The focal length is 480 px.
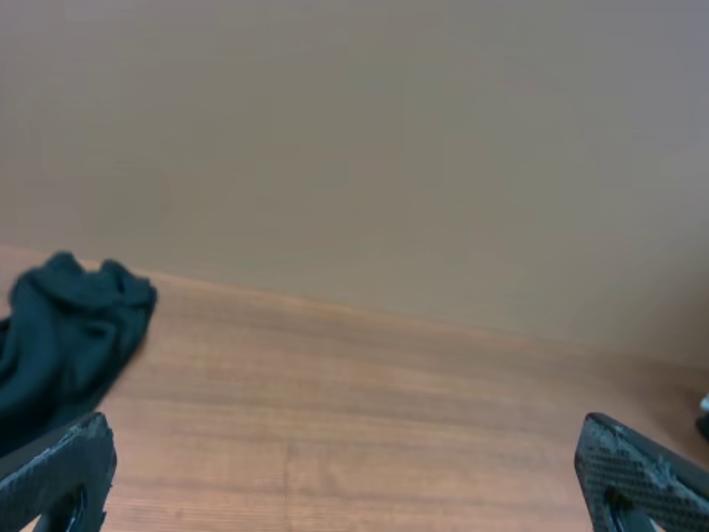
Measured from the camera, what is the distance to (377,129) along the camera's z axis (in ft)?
1.91

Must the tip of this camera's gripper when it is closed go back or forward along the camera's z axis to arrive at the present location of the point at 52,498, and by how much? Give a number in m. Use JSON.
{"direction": "back", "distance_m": 0.020}

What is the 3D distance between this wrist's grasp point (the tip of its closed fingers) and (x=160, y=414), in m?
0.35

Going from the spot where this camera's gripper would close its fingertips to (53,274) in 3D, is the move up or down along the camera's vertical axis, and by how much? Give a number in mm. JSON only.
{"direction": "up", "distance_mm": 26}

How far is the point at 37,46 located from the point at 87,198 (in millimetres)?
165

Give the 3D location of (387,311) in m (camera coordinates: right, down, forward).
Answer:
(0.048, 0.066, 0.699)

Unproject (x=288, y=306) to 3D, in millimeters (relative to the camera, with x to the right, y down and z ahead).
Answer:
(-87, 54, 633)

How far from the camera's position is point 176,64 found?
515 millimetres

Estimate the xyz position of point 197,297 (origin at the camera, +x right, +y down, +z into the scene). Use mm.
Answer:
(-193, 39, 585)

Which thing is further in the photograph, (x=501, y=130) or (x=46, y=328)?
(x=501, y=130)

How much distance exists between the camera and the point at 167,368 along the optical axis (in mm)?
449

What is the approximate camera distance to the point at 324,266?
65.1 cm

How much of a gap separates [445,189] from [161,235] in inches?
14.43

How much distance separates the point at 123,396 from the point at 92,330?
7.3 centimetres

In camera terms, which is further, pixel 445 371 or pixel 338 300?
pixel 338 300

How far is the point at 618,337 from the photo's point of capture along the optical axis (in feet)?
2.63

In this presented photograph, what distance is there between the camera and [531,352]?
72.3 cm

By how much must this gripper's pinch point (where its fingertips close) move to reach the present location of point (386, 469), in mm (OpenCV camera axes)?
(29, 141, 317)

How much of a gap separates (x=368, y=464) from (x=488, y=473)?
119 mm

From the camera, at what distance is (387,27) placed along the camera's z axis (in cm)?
53.5

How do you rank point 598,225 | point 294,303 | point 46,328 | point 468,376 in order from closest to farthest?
1. point 46,328
2. point 468,376
3. point 294,303
4. point 598,225

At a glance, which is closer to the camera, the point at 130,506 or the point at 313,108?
the point at 130,506

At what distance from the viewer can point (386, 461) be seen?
16.61 inches

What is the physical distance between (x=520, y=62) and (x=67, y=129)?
529 mm

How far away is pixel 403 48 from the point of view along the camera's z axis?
54.7 centimetres

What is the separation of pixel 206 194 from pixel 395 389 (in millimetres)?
321

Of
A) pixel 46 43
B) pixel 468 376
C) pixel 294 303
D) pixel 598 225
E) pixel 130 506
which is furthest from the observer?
pixel 598 225
